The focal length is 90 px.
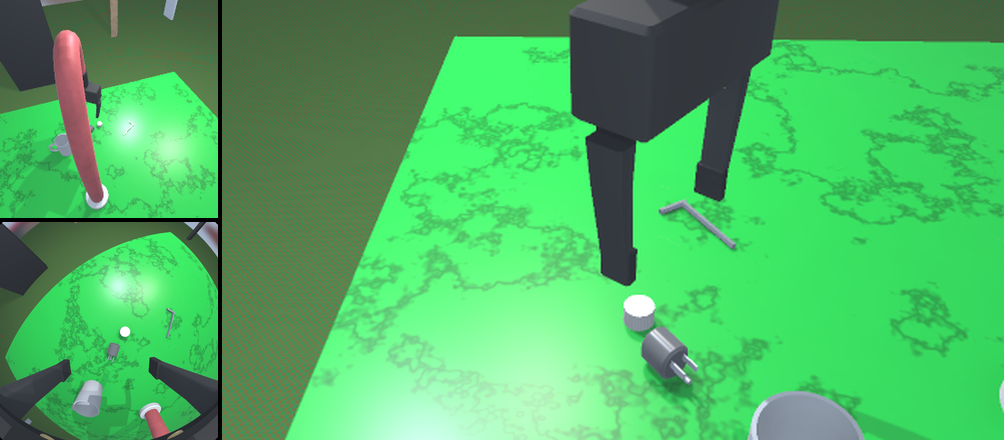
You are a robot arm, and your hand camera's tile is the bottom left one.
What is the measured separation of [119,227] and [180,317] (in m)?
1.89

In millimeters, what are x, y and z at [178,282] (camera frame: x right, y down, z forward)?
(259, -179, 254)

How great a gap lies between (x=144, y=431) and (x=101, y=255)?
826mm

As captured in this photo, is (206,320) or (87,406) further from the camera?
(206,320)

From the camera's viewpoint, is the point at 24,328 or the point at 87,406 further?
the point at 24,328

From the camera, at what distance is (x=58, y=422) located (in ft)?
0.91

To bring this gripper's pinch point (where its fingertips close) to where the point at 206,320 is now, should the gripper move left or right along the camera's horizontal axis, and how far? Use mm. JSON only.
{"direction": "right", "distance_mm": 421}

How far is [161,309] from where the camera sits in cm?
25.8

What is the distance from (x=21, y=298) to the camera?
0.99m

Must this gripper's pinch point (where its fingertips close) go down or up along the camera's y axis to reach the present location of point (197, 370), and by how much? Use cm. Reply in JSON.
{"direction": "down", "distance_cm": 12.4}

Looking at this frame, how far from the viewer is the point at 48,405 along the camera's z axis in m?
0.28

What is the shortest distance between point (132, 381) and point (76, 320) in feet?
0.84

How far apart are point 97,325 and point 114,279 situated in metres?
0.15

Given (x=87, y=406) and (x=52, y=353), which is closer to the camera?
(x=87, y=406)

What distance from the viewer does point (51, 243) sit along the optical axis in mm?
967

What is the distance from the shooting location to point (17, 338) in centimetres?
27.3

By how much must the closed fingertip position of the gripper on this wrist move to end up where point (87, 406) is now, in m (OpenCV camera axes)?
(-0.062, 0.168, 0.088)

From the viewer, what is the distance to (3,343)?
3.356 feet

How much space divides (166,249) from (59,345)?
58.1 cm

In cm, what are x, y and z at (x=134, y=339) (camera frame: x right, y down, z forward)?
(7.1, 2.3, 26.1)

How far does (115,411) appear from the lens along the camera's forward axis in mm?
267

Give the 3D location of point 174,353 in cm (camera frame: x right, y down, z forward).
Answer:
(21.8, 7.3, 25.9)

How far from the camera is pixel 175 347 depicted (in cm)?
25.8

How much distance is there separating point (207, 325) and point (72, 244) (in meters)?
1.80

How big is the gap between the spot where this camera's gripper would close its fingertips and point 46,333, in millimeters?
261
